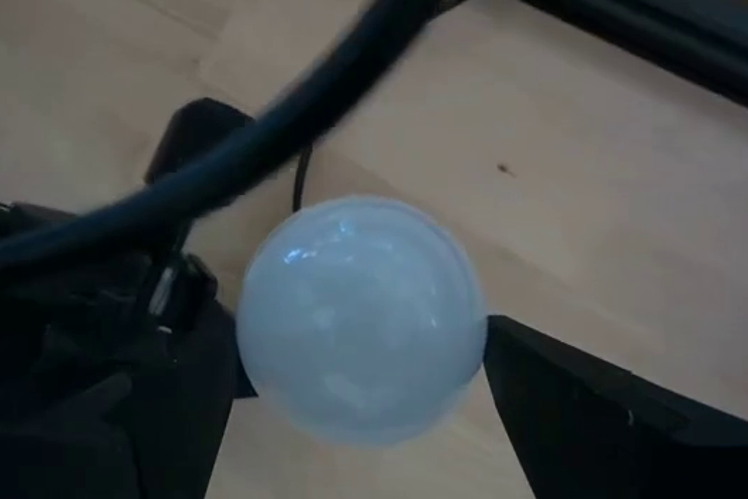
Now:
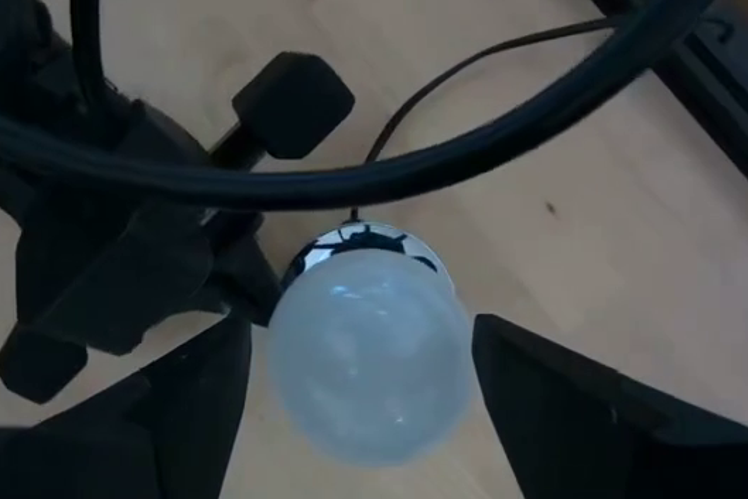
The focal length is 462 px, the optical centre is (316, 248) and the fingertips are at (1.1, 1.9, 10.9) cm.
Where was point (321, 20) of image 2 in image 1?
[209, 79]
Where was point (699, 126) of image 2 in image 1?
[595, 38]
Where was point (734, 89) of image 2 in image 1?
out of view
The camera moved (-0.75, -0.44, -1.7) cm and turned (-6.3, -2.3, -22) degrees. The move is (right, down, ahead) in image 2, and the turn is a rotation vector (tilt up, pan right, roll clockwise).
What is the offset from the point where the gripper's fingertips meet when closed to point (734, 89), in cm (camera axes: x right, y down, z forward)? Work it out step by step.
In image 1: out of view, so can't triangulate
Depth ≈ 24.0 cm
Right of the camera ≈ 22.0 cm
Down from the camera ≈ -8.3 cm
From the fingertips = (right, down, depth) - fingertips = (22.0, -8.3, 24.0) - (1.1, 1.9, 10.9) = (20.9, -10.2, 13.1) cm
Between the fingers? no
